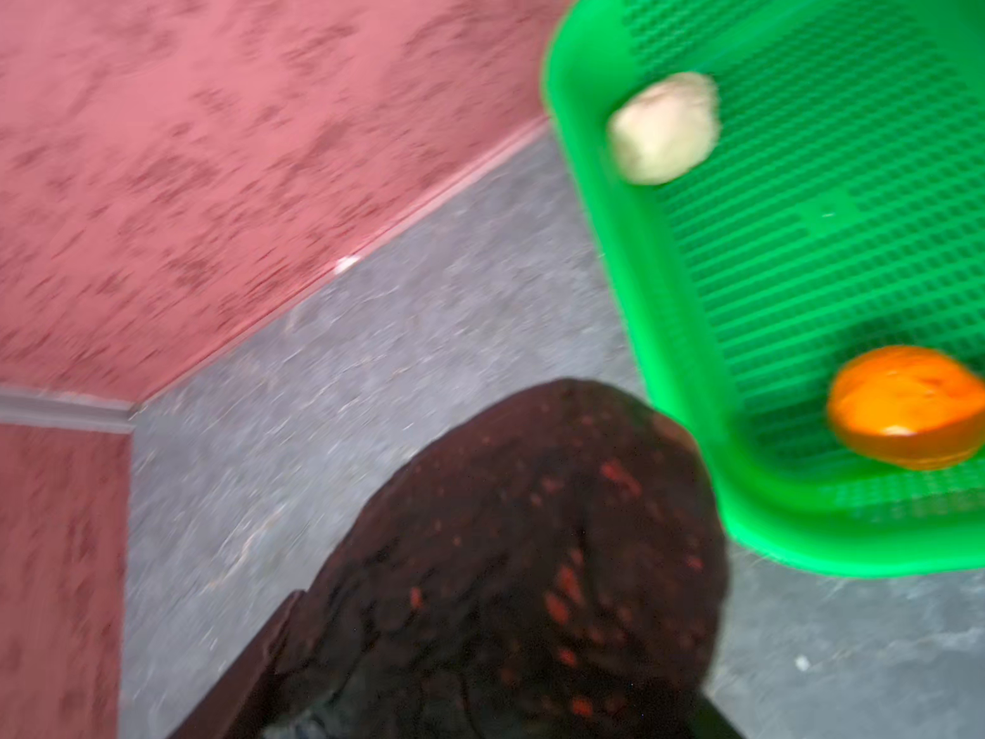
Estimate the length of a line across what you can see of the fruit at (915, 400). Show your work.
Physical size ≈ 5.8 cm
Opposite edges: (897, 464), (930, 349)
Size in the image = √((930 − 897)² + (464 − 349)²) = 120 px
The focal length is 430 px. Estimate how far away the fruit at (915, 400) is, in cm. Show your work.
Depth = focal length × physical size / size in the image = 430 × 5.8 / 120 = 20.8 cm
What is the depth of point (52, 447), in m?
0.71
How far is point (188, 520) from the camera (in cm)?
61.8
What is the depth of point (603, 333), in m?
0.35
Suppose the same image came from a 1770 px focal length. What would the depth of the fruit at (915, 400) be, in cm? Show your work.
Depth = focal length × physical size / size in the image = 1770 × 5.8 / 120 = 85.5 cm
